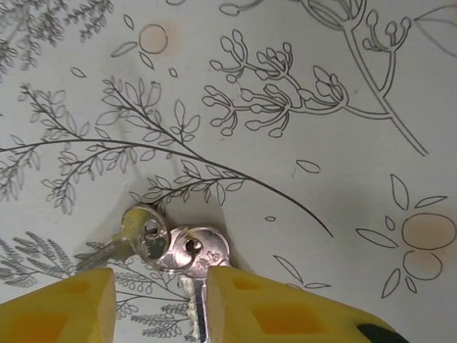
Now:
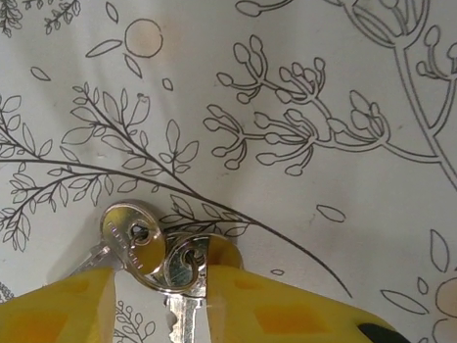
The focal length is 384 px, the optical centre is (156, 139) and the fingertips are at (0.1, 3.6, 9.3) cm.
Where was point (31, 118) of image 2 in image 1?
[73, 107]
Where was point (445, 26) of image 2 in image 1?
[381, 10]
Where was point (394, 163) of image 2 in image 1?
[355, 121]
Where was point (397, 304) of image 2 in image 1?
[371, 240]
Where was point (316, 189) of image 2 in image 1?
[294, 147]
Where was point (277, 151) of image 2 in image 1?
[261, 118]
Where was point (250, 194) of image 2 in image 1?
[242, 155]
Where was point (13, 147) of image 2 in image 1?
[60, 131]
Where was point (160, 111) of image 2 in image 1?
[169, 93]
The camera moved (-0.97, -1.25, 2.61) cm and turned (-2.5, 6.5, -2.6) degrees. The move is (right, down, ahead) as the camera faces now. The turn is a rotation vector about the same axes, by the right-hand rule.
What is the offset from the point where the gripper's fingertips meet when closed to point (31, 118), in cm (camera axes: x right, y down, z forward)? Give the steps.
In image 1: (73, 107)
Lens distortion: small
Corrected for the turn = (73, 107) rotated by (2.5, -6.5, 2.6) degrees = (28, 84)
Disparity in y = 84 - 118 = -34 px
Pixels from centre = 84 - 139 = -55 px
Depth = (focal length * move down - pixels from centre * move ahead) / disparity = (384 * (-1.25) - (-55) * 2.61) / (-34) = (-480 - (-143.55)) / (-34) = -336.45 / (-34) = 9.9 cm
Right of the camera = (x - centre x) * depth / focal length = (31 - 156) * 9.9 / 384 = -3.2 cm
Down from the camera = (y - centre y) * depth / focal length = (118 - 139) * 9.9 / 384 = -0.5 cm
Offset = (right, down, depth) - fingertips = (-3.2, -0.5, 9.9) - (0.1, 3.6, 9.3) = (-3.3, -4.1, 0.6) cm
Between the fingers? no
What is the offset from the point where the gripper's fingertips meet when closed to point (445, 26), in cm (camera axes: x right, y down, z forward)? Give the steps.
In image 1: (381, 10)
Lens distortion: small
Corrected for the turn = (381, 10) rotated by (2.5, -6.5, 2.6) degrees = (334, 8)
Disparity in x = 334 - 445 = -111 px
Pixels from centre = 334 - 156 = 178 px
Depth = (focal length * move right - pixels from centre * move ahead) / disparity = (384 * (-0.97) - 178 * 2.61) / (-111) = (-372.48 - 464.58) / (-111) = -837.06 / (-111) = 7.5 cm
Right of the camera = (x - centre x) * depth / focal length = (445 - 156) * 7.5 / 384 = 5.6 cm
Down from the camera = (y - centre y) * depth / focal length = (26 - 139) * 7.5 / 384 = -2.2 cm
Offset = (right, down, depth) - fingertips = (5.6, -2.2, 7.5) - (0.1, 3.6, 9.3) = (5.5, -5.8, -1.8) cm
Between the fingers? no
